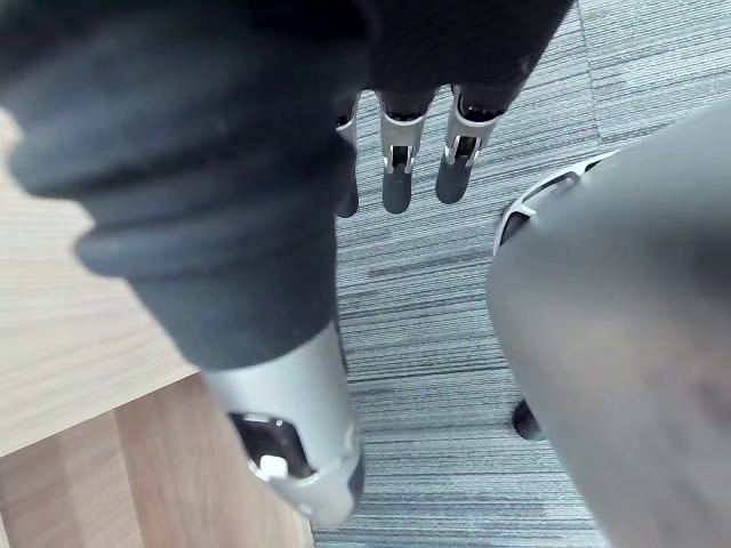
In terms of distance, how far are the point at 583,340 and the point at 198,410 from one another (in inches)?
27.00

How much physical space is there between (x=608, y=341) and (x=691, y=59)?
61.3cm

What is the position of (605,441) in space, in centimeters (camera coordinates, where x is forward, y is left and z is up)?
(12.6, -9.1, -5.7)

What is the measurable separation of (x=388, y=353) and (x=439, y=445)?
0.608 ft

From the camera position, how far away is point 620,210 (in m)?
0.14

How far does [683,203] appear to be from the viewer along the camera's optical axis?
0.12 metres

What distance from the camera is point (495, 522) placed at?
0.60 m

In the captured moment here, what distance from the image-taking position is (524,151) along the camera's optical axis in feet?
1.76

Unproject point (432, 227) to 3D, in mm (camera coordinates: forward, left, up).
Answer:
(586, -127, 100)

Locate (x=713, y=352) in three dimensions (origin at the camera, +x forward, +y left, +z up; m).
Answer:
(0.097, -0.102, -0.019)

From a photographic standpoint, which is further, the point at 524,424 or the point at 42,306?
the point at 524,424

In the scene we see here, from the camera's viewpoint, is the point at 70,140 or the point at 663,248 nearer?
the point at 70,140

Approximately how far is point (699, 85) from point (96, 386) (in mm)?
825

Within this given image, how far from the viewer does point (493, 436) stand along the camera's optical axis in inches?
23.15

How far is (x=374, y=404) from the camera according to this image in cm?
63.9

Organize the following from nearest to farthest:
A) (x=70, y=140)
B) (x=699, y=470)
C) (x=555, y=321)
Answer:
(x=70, y=140), (x=699, y=470), (x=555, y=321)

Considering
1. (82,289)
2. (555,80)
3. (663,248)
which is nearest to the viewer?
(663,248)

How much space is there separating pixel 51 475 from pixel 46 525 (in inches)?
3.06

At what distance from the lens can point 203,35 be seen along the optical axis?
0.03 m

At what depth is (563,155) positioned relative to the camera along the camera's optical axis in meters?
0.53

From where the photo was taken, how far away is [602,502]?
0.434 ft

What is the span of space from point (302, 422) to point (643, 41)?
2.302ft
